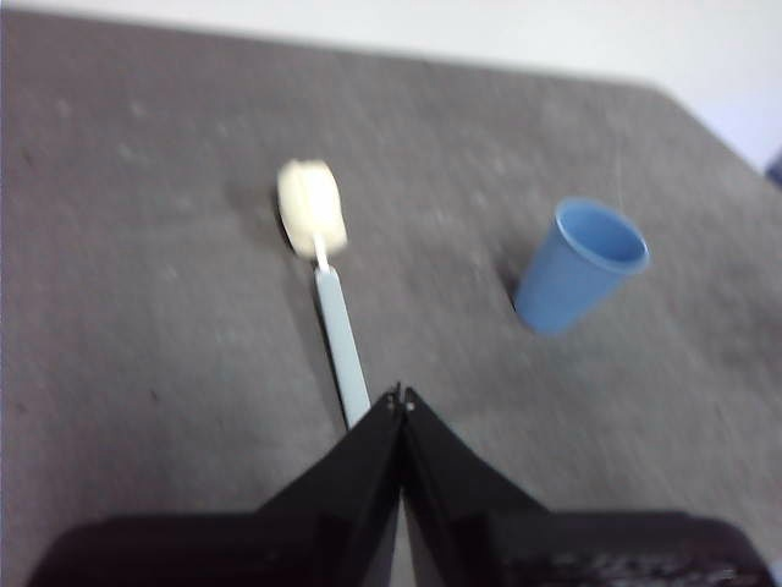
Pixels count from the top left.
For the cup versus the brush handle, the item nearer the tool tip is the brush handle.
